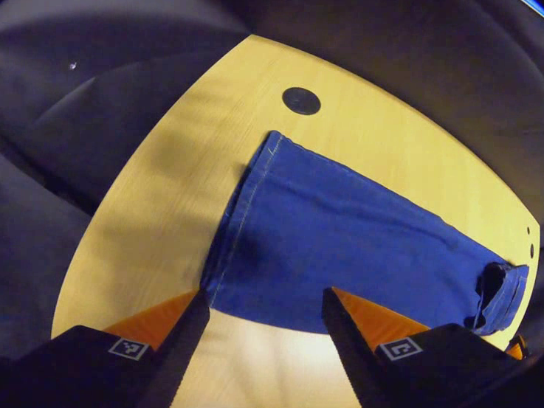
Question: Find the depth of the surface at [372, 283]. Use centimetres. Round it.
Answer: Roughly 24 centimetres

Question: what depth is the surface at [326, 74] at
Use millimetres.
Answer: Roughly 324 millimetres

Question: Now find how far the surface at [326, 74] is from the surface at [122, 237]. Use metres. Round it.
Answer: Roughly 0.39 metres

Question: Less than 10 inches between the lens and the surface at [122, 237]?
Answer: Yes

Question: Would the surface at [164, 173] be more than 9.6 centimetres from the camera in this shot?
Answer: Yes

